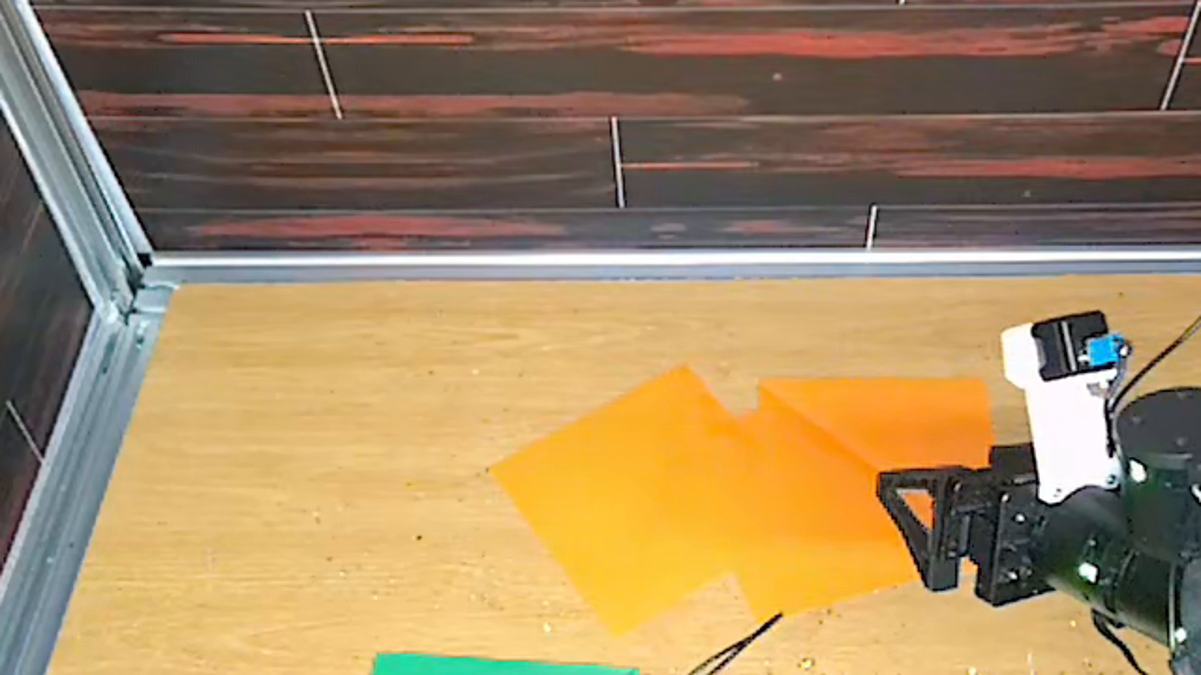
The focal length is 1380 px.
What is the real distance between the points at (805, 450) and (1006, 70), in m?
0.342
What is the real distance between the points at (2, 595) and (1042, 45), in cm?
91.9
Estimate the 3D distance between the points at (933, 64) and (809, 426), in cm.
30.2
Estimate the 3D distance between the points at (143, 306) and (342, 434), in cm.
27.1
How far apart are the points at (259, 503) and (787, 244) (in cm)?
52.3
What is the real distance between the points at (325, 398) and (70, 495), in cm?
22.1
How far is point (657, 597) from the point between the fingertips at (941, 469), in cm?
30.3
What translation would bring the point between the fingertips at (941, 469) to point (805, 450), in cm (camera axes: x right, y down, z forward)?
-5.6, 0.0, 31.1
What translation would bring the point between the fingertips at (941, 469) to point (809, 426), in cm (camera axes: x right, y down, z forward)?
-5.2, -2.0, 32.5
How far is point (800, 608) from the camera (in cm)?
101.3
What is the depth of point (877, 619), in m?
1.007
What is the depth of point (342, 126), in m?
1.147
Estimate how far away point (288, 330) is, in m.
1.207
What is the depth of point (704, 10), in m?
1.038
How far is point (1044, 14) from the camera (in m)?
1.059
